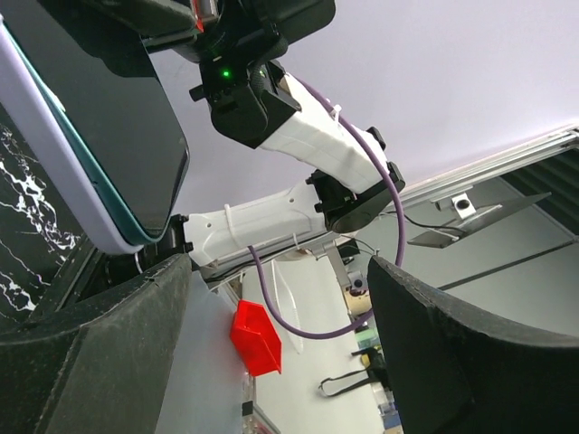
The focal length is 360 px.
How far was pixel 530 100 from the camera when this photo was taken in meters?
0.74

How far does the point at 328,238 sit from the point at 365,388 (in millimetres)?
1842

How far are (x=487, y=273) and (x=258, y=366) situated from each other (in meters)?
2.70

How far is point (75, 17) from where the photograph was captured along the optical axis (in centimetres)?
11.4

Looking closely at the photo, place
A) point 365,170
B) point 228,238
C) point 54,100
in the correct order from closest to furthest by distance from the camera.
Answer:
point 54,100
point 365,170
point 228,238

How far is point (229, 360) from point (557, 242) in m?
3.14

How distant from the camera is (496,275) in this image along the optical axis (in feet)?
9.54

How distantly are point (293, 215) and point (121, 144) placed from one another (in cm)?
36.8

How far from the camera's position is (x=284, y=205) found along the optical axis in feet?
1.60

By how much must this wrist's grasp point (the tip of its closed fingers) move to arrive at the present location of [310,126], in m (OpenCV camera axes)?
(0.028, -0.106, 0.181)

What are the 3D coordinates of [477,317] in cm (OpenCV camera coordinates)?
(4.6, 2.3, 8.3)

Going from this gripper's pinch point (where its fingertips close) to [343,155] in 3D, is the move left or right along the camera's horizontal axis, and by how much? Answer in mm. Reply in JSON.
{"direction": "right", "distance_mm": 68}

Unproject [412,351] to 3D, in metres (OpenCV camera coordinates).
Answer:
(0.037, 0.037, 0.099)

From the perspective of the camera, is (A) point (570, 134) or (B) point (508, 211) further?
(A) point (570, 134)

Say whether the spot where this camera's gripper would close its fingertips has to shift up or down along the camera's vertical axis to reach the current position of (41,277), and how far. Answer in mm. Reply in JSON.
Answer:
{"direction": "down", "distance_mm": 50}

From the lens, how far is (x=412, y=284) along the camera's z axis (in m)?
0.11

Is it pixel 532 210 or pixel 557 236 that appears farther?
pixel 532 210

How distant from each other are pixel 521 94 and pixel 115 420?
894 mm

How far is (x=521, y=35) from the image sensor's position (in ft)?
2.14

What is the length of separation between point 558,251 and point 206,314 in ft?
10.29

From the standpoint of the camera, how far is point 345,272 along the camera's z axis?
96.1 centimetres

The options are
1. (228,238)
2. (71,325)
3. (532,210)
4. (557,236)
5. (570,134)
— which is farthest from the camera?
(532,210)

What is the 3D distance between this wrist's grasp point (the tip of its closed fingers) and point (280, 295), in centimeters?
122.5

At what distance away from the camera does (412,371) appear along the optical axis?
3.89 inches

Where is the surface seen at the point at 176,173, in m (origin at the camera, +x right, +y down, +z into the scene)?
(-0.048, -0.021, 0.160)

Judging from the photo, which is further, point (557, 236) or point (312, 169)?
point (557, 236)

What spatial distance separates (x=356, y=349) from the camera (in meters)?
2.54
